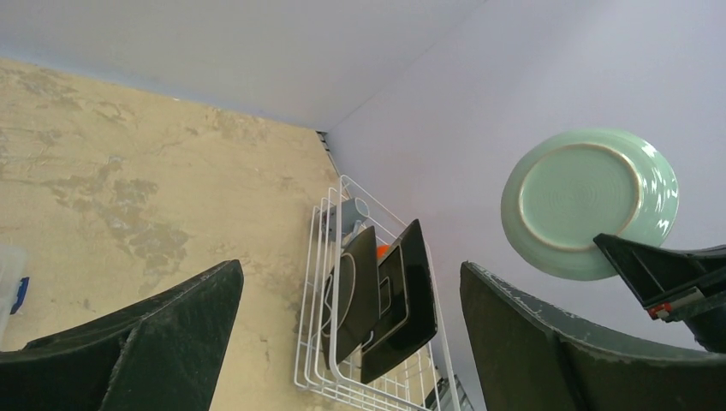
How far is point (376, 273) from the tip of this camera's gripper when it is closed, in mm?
357

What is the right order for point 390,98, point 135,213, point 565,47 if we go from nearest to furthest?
point 135,213, point 565,47, point 390,98

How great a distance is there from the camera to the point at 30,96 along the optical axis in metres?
0.456

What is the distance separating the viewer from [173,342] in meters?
0.095

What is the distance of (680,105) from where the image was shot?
677 millimetres

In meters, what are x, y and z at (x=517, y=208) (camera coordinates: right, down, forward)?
(0.195, 0.002, 0.479)

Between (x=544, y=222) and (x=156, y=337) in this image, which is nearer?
(x=156, y=337)

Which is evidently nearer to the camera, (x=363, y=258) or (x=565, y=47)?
(x=363, y=258)

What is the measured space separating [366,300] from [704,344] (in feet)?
1.182

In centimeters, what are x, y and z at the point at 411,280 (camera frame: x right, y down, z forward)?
(6.5, 11.0, 55.5)

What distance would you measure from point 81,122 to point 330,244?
0.464 m

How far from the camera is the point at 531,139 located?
0.810 metres

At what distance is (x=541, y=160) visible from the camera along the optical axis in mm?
472

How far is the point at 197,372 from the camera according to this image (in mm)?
109

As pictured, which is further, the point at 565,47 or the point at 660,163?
the point at 565,47

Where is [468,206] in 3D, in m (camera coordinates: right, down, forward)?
(0.241, -0.001, 0.882)

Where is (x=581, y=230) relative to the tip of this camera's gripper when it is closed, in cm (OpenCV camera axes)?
(25.9, 0.3, 28.3)

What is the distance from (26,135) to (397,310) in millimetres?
522

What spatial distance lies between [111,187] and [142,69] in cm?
22.2

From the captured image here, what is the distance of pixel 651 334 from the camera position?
27.90 inches

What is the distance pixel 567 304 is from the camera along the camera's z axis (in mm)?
782

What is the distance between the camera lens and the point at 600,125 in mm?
742

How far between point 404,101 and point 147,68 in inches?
23.07

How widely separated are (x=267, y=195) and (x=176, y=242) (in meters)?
0.227

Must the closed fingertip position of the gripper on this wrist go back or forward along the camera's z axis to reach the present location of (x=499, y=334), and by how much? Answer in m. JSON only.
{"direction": "back", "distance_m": 0.045}

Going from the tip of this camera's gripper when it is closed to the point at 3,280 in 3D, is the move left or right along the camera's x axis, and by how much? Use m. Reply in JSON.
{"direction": "left", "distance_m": 0.307}

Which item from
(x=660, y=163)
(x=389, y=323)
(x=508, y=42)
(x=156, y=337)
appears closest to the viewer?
(x=156, y=337)
